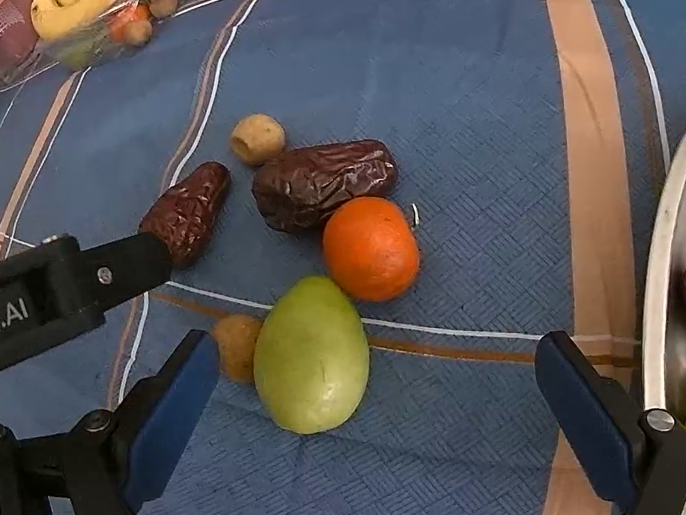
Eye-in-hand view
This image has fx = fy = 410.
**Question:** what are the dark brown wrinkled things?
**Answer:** They look like dates

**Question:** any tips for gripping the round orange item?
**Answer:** Close the jaws slowly with light force so it doesn't get squashed or roll away.

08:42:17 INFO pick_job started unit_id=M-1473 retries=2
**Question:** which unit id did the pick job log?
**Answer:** The logged unit id is M-1473.

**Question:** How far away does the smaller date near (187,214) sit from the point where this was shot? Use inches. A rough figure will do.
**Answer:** Its depth is about 6 inches.

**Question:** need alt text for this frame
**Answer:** A gripper reaches over assorted fruit on a blue striped tablecloth.

